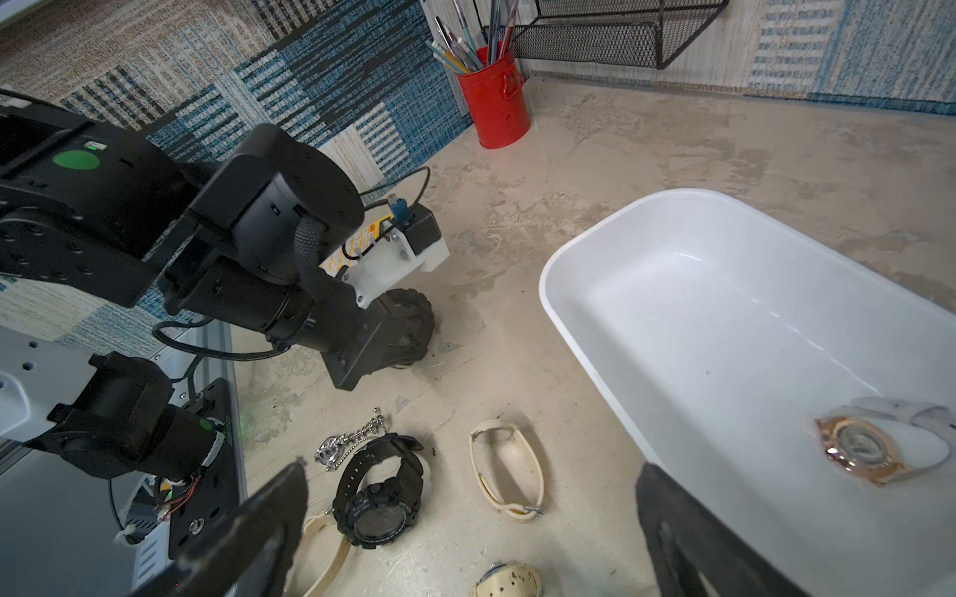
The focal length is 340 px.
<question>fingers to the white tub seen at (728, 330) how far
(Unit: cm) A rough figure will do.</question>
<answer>27 centimetres</answer>
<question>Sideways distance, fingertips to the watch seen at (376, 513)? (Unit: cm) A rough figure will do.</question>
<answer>left 7 centimetres</answer>
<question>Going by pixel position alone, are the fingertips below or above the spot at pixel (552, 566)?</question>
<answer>above</answer>
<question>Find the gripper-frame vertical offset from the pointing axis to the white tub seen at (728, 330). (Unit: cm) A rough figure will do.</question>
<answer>down 6 centimetres</answer>
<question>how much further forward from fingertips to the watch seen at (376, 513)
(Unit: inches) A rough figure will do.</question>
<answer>4 inches</answer>
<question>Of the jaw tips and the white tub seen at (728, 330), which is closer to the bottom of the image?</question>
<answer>the jaw tips</answer>
